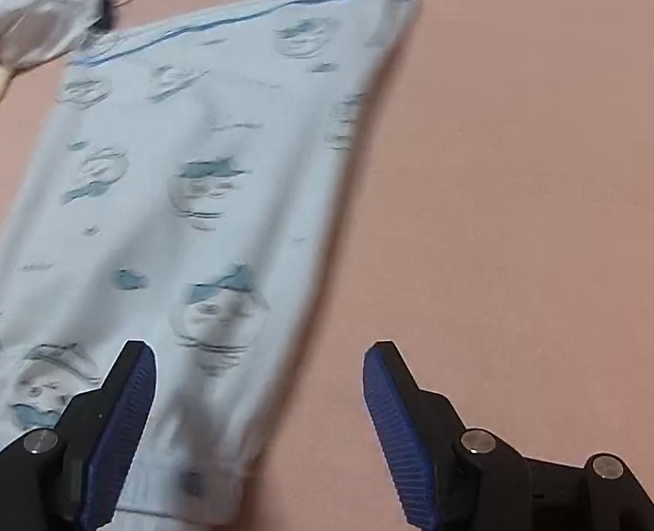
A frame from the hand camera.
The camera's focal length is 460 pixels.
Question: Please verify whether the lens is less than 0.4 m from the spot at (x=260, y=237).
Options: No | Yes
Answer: Yes

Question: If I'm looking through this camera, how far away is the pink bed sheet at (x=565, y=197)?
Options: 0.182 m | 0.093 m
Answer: 0.182 m

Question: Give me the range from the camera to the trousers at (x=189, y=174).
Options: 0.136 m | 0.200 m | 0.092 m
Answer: 0.200 m

